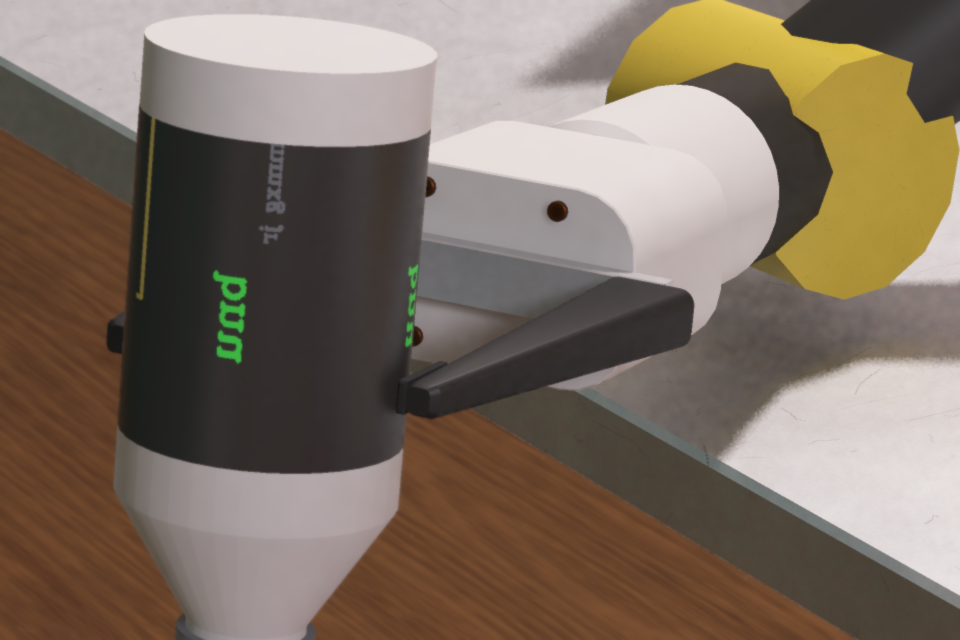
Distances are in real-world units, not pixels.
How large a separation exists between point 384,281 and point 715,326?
1.015ft

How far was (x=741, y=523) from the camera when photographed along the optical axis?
103.5cm

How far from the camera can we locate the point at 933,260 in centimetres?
116.7

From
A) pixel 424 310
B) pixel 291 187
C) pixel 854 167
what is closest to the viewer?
pixel 291 187

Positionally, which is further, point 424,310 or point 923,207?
point 923,207

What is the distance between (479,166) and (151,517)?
0.154 metres

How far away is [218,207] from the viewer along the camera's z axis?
2.685 ft

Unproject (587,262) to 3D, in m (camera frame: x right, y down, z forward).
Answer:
(0.025, -0.013, 0.944)

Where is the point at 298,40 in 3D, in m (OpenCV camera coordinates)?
(-0.038, -0.058, 0.842)

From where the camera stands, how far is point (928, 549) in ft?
3.228

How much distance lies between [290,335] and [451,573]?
1862 millimetres

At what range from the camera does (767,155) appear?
1.052 meters

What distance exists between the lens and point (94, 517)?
279.5cm

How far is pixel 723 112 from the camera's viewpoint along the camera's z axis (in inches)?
41.23

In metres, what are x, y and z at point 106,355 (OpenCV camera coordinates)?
(-0.283, 0.027, 3.078)

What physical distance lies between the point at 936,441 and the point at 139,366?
0.280m

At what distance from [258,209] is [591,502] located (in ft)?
6.447

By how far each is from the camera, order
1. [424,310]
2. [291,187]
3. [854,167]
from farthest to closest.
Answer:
[854,167], [424,310], [291,187]

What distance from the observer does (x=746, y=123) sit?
1.051 metres

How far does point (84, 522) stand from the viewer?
2.788 m

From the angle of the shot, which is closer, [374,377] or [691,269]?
[374,377]

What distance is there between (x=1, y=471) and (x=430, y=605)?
1.318 feet
